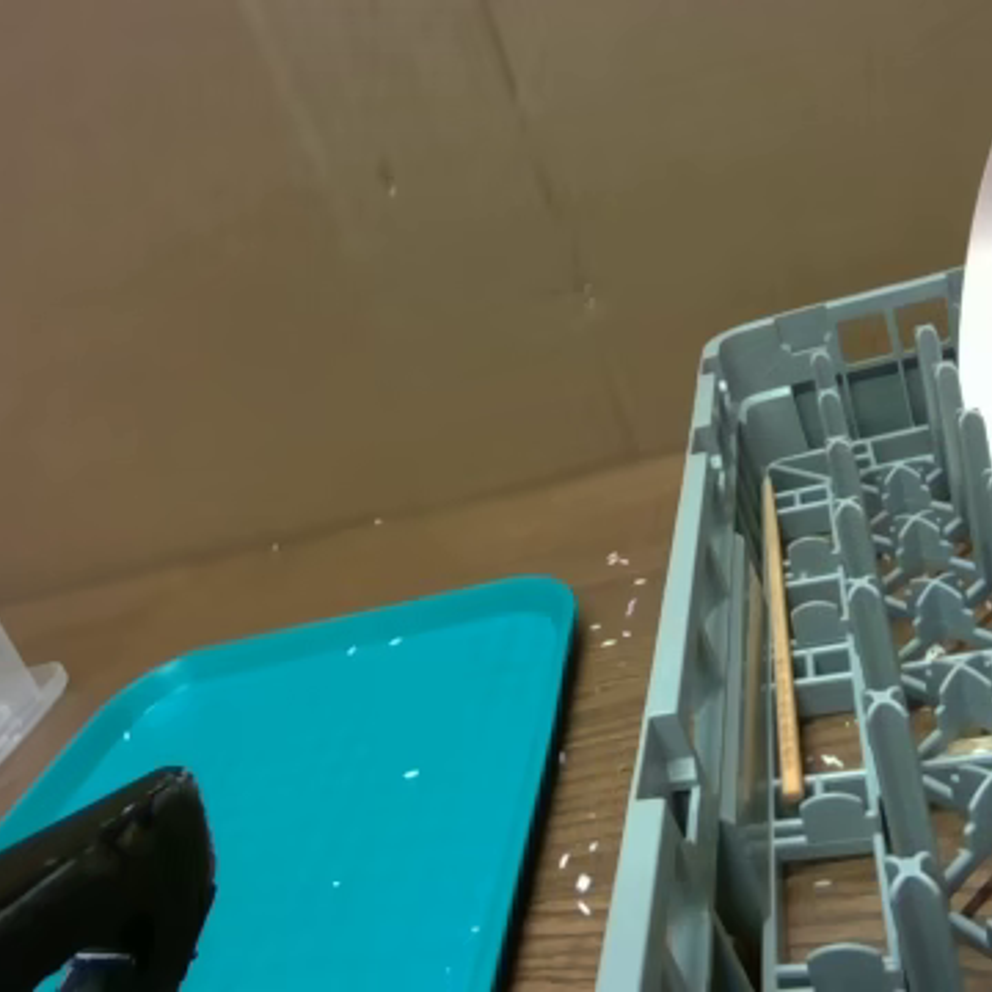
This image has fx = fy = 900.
[request] Would the gripper still be short of the grey dish rack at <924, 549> after advancing 10 centimetres in the direction it points?
[reply] yes
[request] what sideways move puts the gripper in line with the thin tan stick at <770, 522>?
[reply] 7.0 centimetres to the right
[request] Please estimate how far the thin tan stick at <770, 522> lies ahead of the gripper tips along its pointing axis.
[reply] 34.7 centimetres
